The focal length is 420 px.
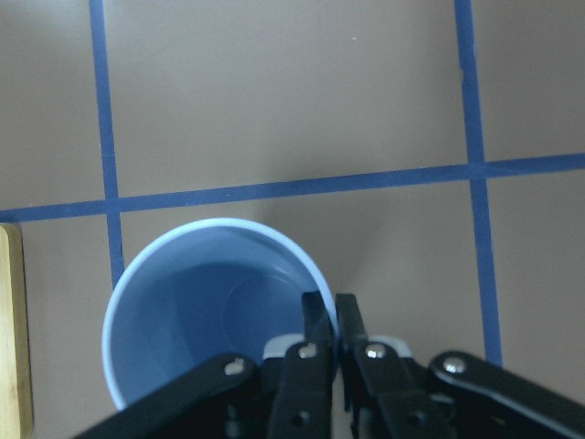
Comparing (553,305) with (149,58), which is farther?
(149,58)

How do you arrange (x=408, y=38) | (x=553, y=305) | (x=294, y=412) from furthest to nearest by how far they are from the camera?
(x=408, y=38) > (x=553, y=305) > (x=294, y=412)

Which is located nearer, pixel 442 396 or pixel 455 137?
pixel 442 396

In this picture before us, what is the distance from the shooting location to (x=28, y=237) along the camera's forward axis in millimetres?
280

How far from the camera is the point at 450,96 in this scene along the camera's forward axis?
256 millimetres

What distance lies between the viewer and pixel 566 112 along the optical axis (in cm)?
24.7

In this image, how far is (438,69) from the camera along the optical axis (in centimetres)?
25.9

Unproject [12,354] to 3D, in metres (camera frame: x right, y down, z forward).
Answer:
(-0.184, 0.088, 0.272)

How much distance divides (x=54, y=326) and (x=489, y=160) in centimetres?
29.1

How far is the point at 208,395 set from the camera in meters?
0.093

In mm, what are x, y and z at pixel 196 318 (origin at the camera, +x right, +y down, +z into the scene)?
(-49, 49, 208)

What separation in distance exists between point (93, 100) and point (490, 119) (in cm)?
25.5

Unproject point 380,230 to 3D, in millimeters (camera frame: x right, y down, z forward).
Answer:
(51, 7, 254)

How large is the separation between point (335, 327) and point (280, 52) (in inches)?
7.77

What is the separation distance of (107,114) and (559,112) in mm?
284

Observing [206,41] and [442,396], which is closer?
[442,396]

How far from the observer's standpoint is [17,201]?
285 mm

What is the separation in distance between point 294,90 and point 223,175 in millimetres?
70

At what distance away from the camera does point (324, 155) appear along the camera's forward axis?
26.2cm

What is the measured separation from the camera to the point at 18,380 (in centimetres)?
27.2

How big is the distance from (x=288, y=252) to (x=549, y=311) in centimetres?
16.9

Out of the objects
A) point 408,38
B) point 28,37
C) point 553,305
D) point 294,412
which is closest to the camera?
point 294,412

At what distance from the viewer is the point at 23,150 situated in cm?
28.7
